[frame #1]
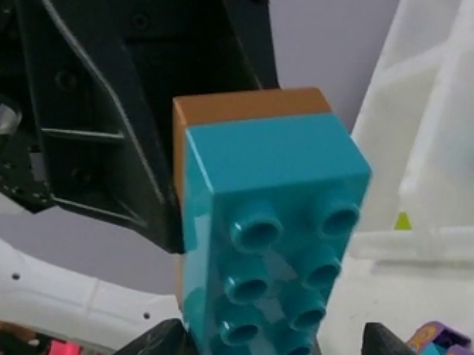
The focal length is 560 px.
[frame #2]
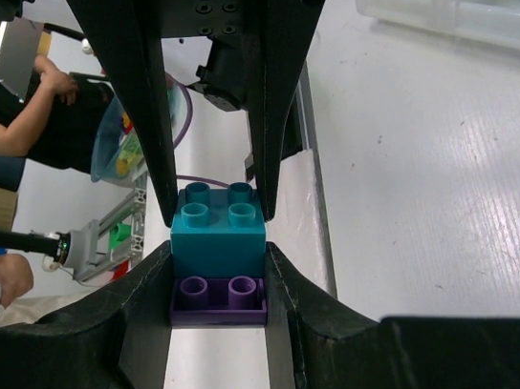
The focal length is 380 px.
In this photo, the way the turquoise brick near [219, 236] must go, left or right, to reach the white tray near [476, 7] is right.
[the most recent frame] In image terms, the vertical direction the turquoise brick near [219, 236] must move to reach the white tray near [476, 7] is up.
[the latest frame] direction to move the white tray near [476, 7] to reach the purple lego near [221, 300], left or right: left
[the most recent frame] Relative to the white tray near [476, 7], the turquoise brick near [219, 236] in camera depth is closer.
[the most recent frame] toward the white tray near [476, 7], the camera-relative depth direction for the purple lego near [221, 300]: farther
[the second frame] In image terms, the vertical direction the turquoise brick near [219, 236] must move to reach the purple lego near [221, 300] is down.
